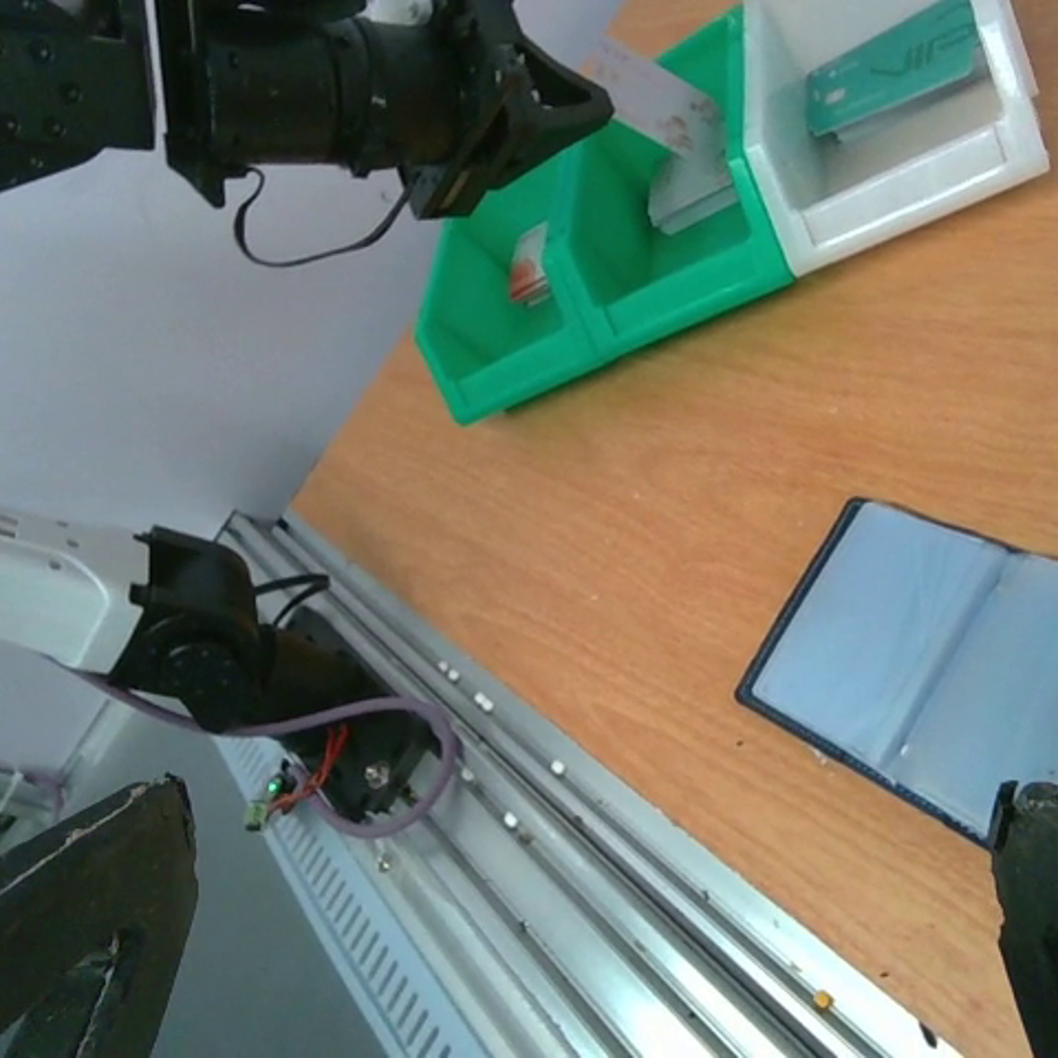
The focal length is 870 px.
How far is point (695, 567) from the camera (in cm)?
42.3
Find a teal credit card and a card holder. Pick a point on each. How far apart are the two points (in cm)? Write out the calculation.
Teal credit card: pixel (915, 60), depth ≈ 45.6 cm
Card holder: pixel (946, 660), depth ≈ 31.6 cm
Difference across the image ≈ 29.9 cm
Depth difference = 45.6 − 31.6 = 14.0 cm
Total distance = √(difference across the image² + depth difference²) = √(29.9² + 14.0²) = 33.0 cm
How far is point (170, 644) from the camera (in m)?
0.44
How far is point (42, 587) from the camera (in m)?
0.41
